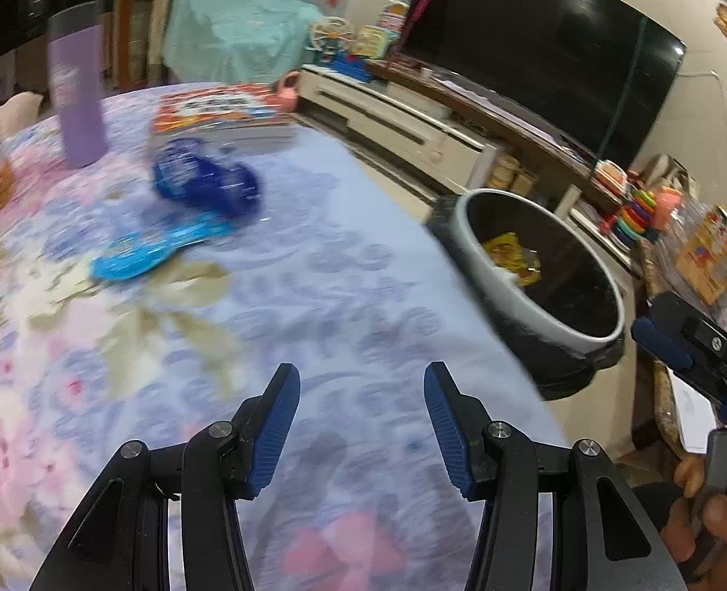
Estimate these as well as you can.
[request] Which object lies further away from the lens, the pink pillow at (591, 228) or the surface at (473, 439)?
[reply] pink pillow not visible
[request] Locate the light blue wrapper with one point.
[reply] (153, 252)
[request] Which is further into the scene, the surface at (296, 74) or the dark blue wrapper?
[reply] surface at (296, 74)
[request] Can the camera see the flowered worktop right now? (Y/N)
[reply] Y
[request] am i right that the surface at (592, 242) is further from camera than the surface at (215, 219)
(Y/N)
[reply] Y
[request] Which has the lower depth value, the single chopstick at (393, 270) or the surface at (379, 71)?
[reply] can't see any single chopstick
